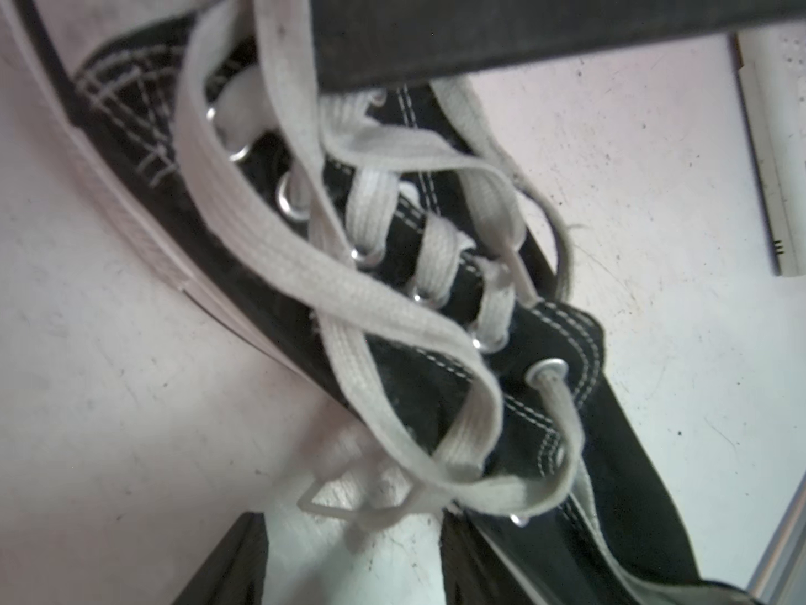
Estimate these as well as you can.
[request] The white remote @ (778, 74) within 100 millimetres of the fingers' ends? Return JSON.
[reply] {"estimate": false}
